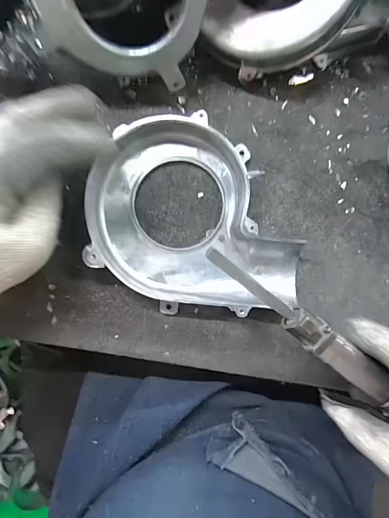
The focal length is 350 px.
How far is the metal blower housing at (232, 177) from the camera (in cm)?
31.3
